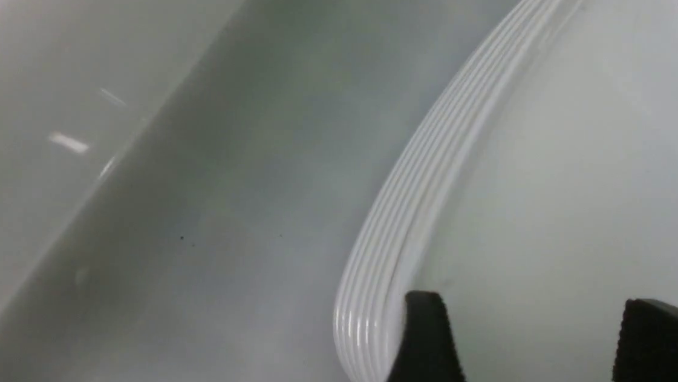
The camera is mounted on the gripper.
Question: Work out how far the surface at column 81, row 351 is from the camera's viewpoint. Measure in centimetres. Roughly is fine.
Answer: 19

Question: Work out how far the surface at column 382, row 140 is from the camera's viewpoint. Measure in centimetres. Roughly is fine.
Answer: 26

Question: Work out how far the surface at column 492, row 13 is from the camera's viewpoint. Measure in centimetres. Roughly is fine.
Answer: 29

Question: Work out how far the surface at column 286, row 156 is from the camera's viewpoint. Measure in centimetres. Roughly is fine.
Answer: 24

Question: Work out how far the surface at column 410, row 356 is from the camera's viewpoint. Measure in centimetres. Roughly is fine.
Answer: 9

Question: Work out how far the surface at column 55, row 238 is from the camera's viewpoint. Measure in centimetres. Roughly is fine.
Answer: 20

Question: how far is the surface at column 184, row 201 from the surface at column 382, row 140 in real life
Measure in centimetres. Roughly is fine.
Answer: 10

